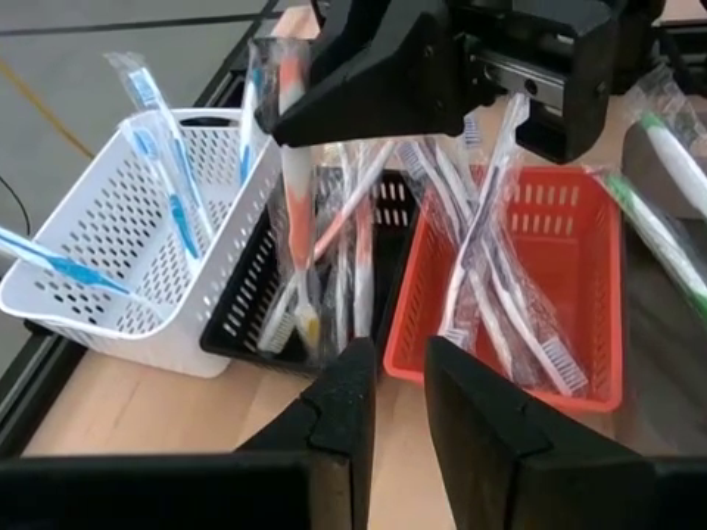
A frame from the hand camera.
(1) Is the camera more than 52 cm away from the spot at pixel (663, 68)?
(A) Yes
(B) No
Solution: B
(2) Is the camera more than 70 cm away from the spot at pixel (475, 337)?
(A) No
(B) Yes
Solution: A
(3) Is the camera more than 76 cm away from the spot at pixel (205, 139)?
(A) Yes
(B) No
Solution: B
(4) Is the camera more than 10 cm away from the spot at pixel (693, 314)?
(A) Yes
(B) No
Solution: A
